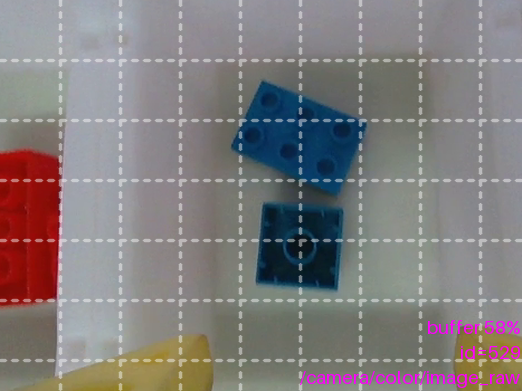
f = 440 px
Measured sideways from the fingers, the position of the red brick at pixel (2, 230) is 136 mm to the left.
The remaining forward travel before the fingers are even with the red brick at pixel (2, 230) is 85 mm.
